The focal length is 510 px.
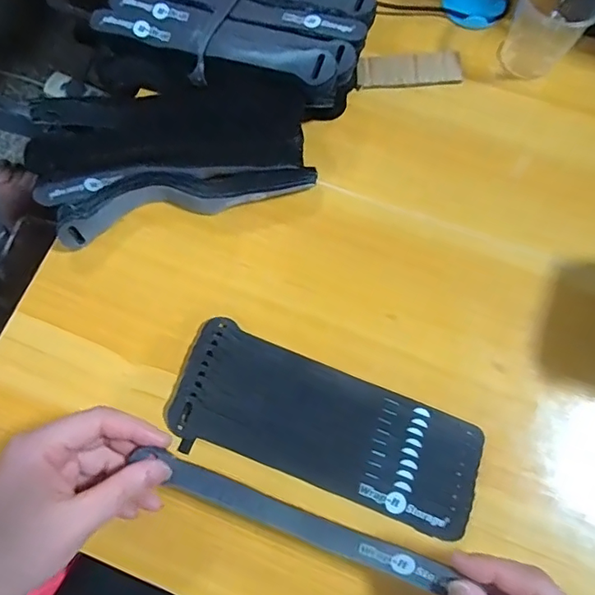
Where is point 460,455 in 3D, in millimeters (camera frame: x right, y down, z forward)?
(106, 102, 328)

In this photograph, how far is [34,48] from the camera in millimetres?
1160

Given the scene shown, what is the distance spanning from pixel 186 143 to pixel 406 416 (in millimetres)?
263

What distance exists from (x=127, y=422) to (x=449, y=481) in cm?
20.1

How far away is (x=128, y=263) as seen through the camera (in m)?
0.384

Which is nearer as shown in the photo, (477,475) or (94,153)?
(477,475)

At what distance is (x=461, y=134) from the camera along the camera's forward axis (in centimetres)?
42.2

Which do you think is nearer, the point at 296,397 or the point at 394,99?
the point at 296,397

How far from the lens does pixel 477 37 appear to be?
0.462 metres

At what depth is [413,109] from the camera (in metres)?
0.426

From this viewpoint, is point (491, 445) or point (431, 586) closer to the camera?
point (431, 586)

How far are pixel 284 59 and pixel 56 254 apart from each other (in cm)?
23.0

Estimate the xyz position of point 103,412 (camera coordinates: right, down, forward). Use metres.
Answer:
(-0.106, 0.063, 0.277)

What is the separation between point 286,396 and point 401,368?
0.082 m

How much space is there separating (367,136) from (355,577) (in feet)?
1.053

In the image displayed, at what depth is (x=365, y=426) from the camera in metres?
0.335

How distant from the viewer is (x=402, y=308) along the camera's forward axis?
1.209 feet

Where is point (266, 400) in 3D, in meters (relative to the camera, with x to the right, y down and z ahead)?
(-0.021, 0.070, 0.343)

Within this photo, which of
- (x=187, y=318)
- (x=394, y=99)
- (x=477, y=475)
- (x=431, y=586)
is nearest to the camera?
(x=431, y=586)

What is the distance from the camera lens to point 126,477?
272 mm

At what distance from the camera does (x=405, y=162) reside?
41.2 cm

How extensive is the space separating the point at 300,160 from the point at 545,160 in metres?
0.205

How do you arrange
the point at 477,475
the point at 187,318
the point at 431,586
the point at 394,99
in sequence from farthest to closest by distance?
1. the point at 394,99
2. the point at 187,318
3. the point at 477,475
4. the point at 431,586
